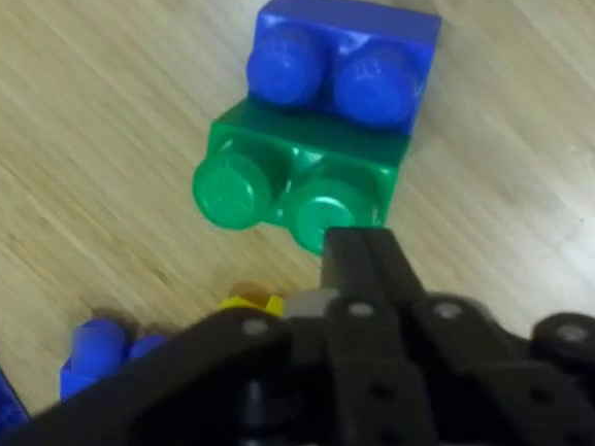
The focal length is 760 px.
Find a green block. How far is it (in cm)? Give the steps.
Pixel: (299, 170)
Endpoints: (207, 151), (390, 201)
Apparent size = √((390 − 207)² + (201 − 151)²) = 190 px
Actual size ≈ 6.2 cm
Depth = focal length × actual size ÷ apparent size = 760 × 6.2 ÷ 190 = 24.8 cm
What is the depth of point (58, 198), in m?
0.381
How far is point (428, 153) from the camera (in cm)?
31.2
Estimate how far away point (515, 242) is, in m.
0.318
